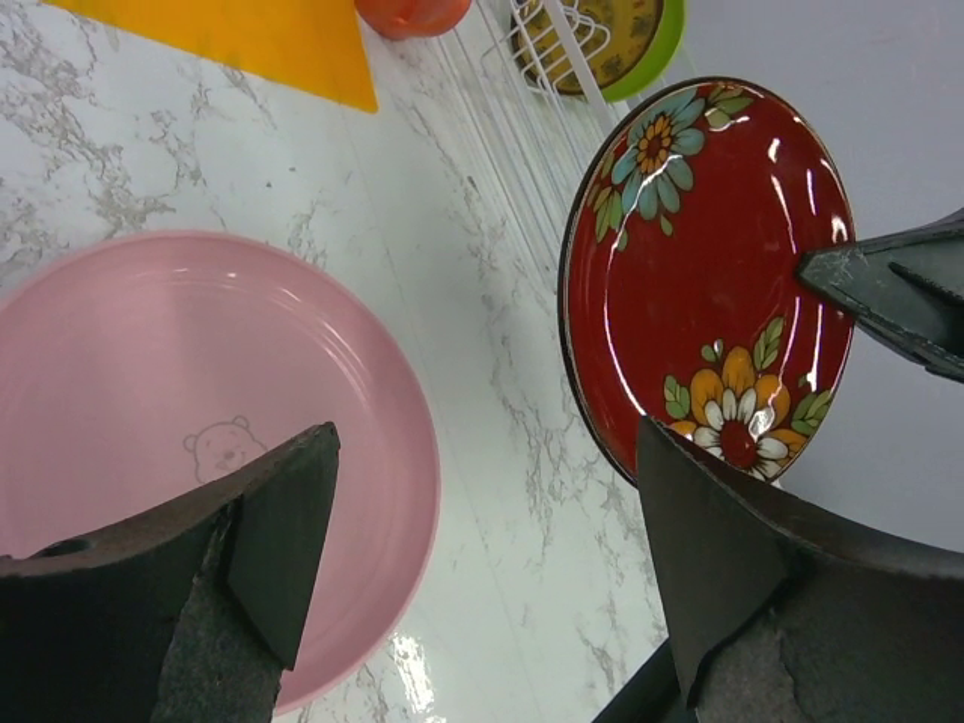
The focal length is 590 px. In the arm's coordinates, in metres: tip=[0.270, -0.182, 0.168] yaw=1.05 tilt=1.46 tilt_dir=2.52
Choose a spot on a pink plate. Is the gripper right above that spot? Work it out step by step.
Pink plate: at (166, 357)
Going straight down, the gripper lands at: (234, 548)
Offset right in the picture: about -0.048 m
Offset up in the picture: about 0.073 m
Picture right, in the arm's axes = (cos(yaw), sin(yaw)) = (cos(1.05), sin(1.05)) = (0.498, 0.867)
Picture up, in the arm's axes = (-sin(yaw), cos(yaw)) = (-0.867, 0.498)
Move = offset right * picture right + offset up * picture up = -0.048 * (0.498, 0.867) + 0.073 * (-0.867, 0.498) = (-0.087, -0.005) m
New position = tip + move = (0.270, -0.182) + (-0.087, -0.005) = (0.183, -0.187) m
Length of the move = sqrt((-0.087)^2 + (-0.005)^2) = 0.087 m
Lined up (within 0.02 m)? 0.087 >= 0.02, so no
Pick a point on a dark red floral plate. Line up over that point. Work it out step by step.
Dark red floral plate: at (690, 327)
Going straight down, the gripper lands at: (234, 548)
Offset right in the picture: about 0.091 m
Offset up in the picture: about 0.067 m
Picture right, in the arm's axes = (cos(yaw), sin(yaw)) = (cos(1.05), sin(1.05)) = (0.498, 0.867)
Picture up, in the arm's axes = (-sin(yaw), cos(yaw)) = (-0.867, 0.498)
Move = offset right * picture right + offset up * picture up = 0.091 * (0.498, 0.867) + 0.067 * (-0.867, 0.498) = (-0.013, 0.112) m
New position = tip + move = (0.270, -0.182) + (-0.013, 0.112) = (0.257, -0.070) m
Length of the move = sqrt((-0.013)^2 + 0.112^2) = 0.113 m
Lined up to begin with (within 0.02 m)? 0.113 >= 0.02, so no
